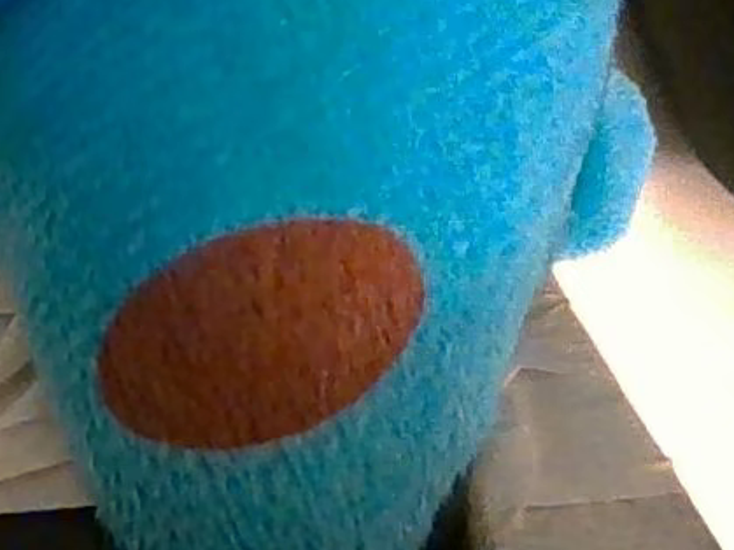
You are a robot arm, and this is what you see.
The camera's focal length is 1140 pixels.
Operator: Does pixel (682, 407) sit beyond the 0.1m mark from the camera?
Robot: yep
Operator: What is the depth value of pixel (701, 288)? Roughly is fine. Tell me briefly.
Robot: Roughly 0.29m.
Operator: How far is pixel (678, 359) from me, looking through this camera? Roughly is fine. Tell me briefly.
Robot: It's about 0.28m away.
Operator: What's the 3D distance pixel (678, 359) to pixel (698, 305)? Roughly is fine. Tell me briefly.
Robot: It comes to 0.02m.
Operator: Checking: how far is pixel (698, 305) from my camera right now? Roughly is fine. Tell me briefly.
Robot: About 0.29m from the camera.
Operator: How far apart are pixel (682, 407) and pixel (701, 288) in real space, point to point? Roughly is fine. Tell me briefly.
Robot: I'd say 0.03m.
